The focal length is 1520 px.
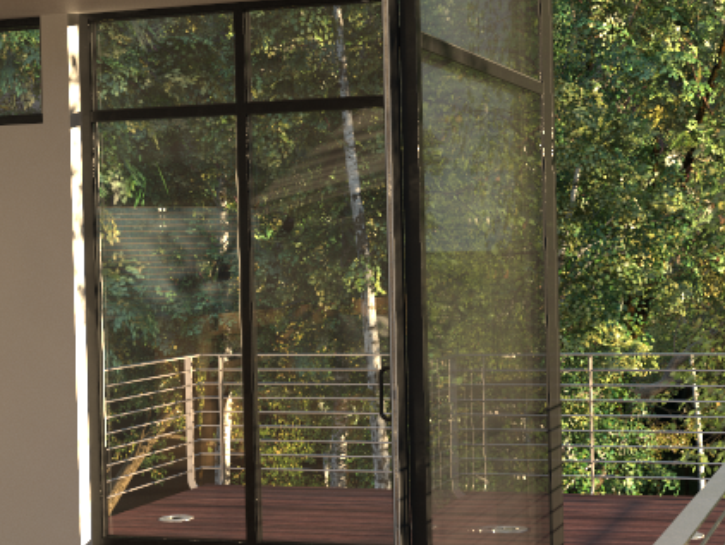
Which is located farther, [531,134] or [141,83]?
[141,83]

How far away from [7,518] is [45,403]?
581 mm

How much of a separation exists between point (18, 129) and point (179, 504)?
1.89 m

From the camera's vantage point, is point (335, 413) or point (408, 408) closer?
point (408, 408)

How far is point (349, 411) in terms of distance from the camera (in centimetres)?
672

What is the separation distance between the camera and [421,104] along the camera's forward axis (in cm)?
471

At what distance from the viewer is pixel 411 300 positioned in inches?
185

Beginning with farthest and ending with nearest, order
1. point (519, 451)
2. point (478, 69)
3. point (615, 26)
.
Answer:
point (615, 26), point (519, 451), point (478, 69)

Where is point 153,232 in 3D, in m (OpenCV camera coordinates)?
(-0.95, -0.18, 7.04)

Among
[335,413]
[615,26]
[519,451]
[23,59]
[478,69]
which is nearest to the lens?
[478,69]

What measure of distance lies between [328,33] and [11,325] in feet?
6.66

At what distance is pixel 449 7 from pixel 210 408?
2629 mm

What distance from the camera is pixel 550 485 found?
20.5 feet

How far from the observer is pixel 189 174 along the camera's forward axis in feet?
22.9

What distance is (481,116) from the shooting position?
17.6 ft

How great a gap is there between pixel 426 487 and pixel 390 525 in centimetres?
202

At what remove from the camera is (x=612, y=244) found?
19.8 meters

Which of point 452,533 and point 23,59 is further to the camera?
point 23,59

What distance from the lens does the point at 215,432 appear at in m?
6.95

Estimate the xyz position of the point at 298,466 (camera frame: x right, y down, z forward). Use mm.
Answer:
(-284, 866, 6810)

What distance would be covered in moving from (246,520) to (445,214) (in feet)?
8.12

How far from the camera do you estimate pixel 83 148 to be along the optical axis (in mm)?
7147

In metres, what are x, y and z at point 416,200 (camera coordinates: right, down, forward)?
(0.17, -0.22, 4.68)
